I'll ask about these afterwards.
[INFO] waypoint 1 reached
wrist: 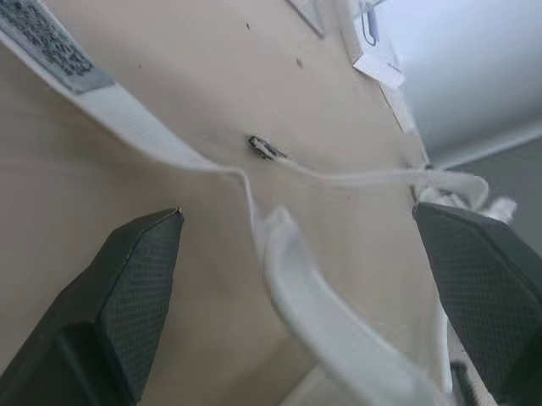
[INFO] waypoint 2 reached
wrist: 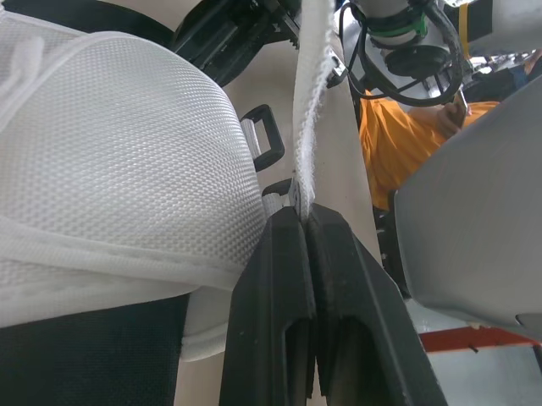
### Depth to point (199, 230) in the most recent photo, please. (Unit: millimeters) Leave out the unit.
81

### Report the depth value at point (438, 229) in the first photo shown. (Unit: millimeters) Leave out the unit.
89

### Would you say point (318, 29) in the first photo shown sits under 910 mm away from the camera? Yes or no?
Yes.

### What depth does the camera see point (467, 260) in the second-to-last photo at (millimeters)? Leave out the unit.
76

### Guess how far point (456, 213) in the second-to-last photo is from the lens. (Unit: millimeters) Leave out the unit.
82

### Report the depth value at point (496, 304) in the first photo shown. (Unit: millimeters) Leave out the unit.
66

